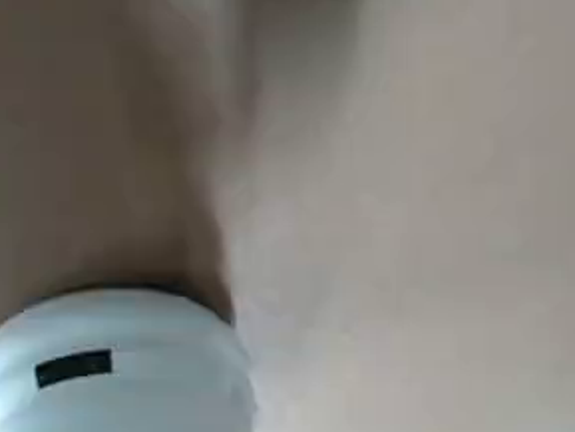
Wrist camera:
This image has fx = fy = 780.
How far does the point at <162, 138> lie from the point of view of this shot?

Depth: 4.8 inches.

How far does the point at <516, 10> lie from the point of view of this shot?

Depth: 4.7 inches.

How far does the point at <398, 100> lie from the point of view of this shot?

Depth: 5.0 inches.

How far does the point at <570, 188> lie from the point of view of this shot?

Depth: 6.2 inches.

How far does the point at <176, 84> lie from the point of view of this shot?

Depth: 4.5 inches.

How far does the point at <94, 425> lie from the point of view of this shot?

Depth: 5.2 inches.

